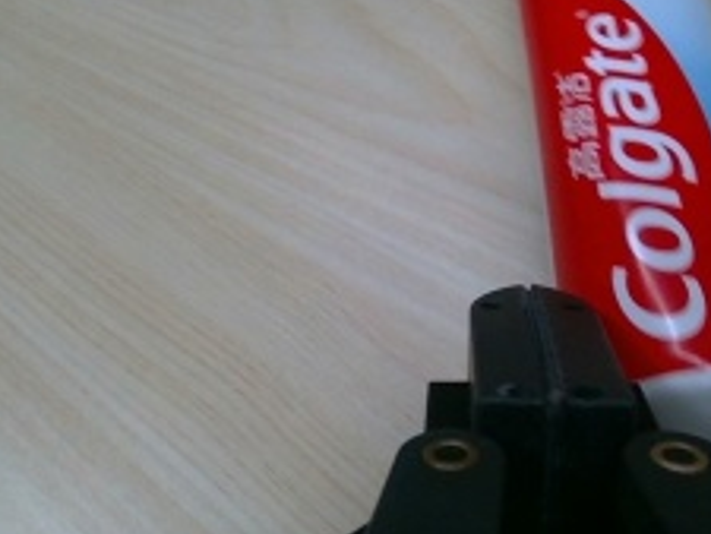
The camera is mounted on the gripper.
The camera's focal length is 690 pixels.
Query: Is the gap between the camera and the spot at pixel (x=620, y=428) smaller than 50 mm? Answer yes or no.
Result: no
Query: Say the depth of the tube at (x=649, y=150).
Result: Somewhere near 116 mm.
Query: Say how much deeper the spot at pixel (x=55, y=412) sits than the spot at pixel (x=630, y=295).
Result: Approximately 51 mm.
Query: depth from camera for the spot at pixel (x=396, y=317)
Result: 141 mm.
